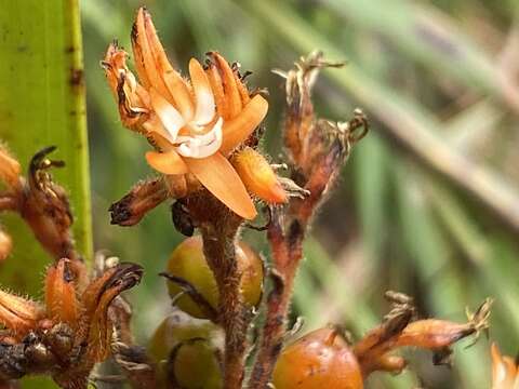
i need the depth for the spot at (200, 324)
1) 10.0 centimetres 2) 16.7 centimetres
2) 16.7 centimetres

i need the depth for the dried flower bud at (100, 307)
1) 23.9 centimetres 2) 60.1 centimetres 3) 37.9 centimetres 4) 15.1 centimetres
4) 15.1 centimetres

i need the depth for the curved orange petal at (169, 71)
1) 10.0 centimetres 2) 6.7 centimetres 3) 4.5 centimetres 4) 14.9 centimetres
4) 14.9 centimetres

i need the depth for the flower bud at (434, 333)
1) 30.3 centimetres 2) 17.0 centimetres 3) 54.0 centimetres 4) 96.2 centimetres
2) 17.0 centimetres

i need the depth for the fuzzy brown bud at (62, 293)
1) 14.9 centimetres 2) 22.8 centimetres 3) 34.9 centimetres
1) 14.9 centimetres

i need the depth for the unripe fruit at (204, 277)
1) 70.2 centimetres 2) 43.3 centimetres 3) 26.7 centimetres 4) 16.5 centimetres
4) 16.5 centimetres

